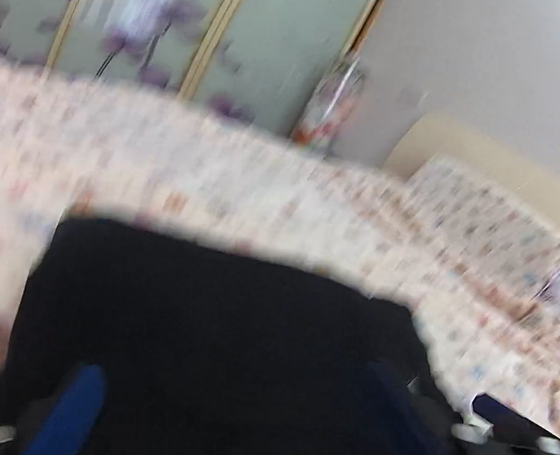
For pixel (402, 197) versus pixel (237, 349), closer to the camera is pixel (237, 349).
The camera is separated from pixel (465, 27) by 1476 mm.
Relative to the camera, pixel (511, 344) sits at a depth of 589 mm.
Pixel (392, 22) has a depth from the camera of 1971 mm.
Of the pair pixel (48, 295) and pixel (194, 202), the one farther out is pixel (194, 202).
The direct distance between pixel (48, 295) and pixel (465, 27) works out to 2177 mm.
